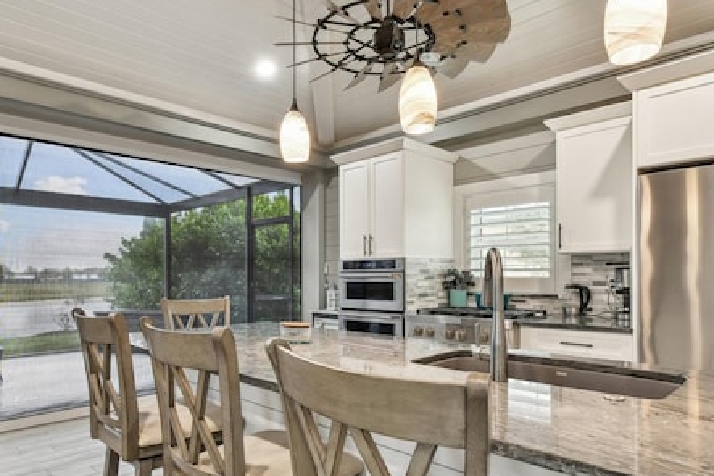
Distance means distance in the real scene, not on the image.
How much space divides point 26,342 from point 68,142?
5.74 feet

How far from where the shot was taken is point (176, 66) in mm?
3831

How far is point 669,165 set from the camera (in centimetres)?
296

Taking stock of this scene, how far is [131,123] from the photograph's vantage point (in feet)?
13.2

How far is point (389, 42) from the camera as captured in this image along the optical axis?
7.26ft

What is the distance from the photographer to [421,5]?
2080 millimetres

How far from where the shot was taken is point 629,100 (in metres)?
3.52

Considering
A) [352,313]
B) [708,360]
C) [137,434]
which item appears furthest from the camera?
[352,313]

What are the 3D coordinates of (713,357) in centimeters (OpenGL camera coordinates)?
(191, -65, -264)

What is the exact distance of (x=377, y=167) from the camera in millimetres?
4482

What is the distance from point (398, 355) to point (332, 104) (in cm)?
323

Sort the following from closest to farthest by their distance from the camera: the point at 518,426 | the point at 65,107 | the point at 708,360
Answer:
the point at 518,426 < the point at 708,360 < the point at 65,107

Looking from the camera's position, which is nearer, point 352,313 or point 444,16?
point 444,16

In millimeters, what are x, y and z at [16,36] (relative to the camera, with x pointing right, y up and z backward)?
(-2249, 1321, -3198)

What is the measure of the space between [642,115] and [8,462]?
468 centimetres

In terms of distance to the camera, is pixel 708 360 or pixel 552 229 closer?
pixel 708 360

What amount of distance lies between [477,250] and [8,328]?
13.5ft

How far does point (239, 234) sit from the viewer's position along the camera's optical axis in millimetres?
5566

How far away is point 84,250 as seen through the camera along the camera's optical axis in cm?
430

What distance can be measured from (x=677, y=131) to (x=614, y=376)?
191cm

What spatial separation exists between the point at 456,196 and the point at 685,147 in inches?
81.5

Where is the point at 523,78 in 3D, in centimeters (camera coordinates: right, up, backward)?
(130, 124, -397)

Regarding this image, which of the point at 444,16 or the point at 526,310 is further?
the point at 526,310
